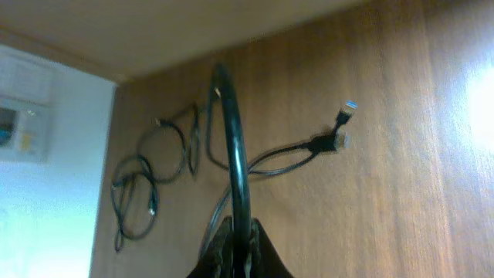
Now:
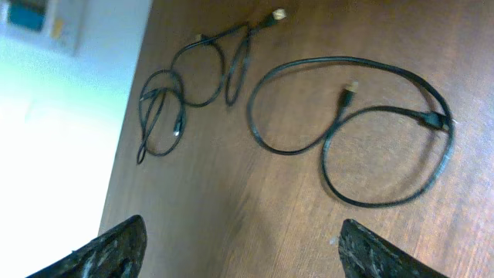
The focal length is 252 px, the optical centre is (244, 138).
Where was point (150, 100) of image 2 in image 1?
[121, 187]
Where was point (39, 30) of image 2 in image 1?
[8, 145]
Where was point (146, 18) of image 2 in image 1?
[109, 114]
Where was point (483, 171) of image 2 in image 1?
[400, 180]
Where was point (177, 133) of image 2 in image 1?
[151, 212]
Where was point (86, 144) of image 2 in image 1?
[60, 246]
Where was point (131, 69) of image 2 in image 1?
[100, 162]
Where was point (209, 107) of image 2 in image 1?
[177, 181]
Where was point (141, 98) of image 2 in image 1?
[113, 186]
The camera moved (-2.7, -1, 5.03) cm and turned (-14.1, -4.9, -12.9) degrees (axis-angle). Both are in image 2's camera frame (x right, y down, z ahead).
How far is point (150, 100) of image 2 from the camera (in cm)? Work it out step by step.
Same point in image 1: (121, 187)
Lens distortion: small
Corrected for the turn = (121, 187) rotated by (14.1, 4.9, 12.9) degrees = (146, 99)
Parallax in x = 146 - 150 = -4 px, too small to triangulate
Depth by eye: about 57.8 cm
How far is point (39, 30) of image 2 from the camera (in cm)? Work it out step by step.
Same point in image 1: (8, 145)
Lens distortion: small
Corrected for the turn = (8, 145) rotated by (14.1, 4.9, 12.9) degrees = (47, 34)
Parallax in x = 47 - 39 = 8 px, too small to triangulate
Depth by eye: about 46.5 cm
